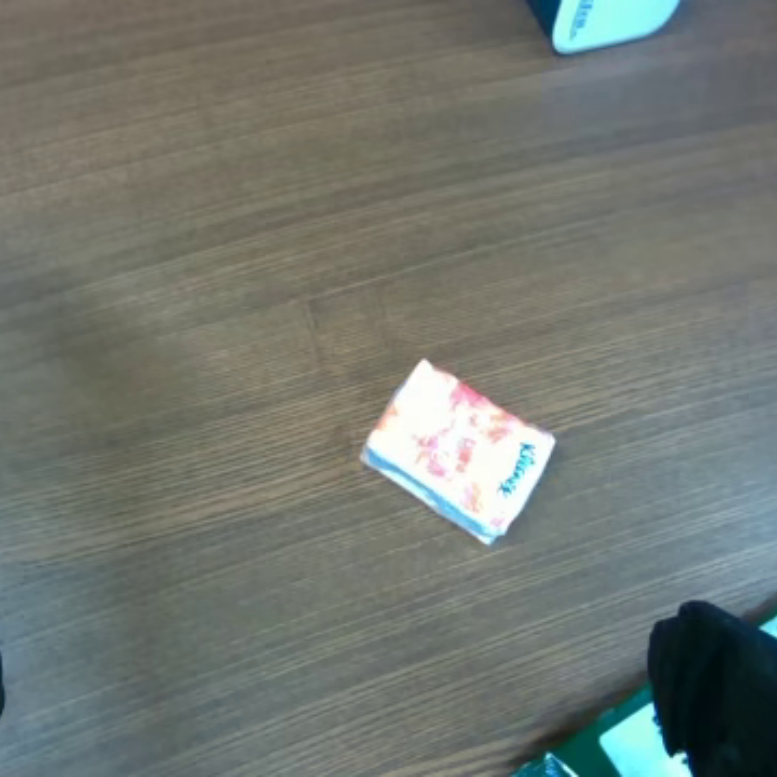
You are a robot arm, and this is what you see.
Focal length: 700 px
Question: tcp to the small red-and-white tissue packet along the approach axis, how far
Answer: 202 mm

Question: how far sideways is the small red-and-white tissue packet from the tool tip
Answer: Right: 52 mm

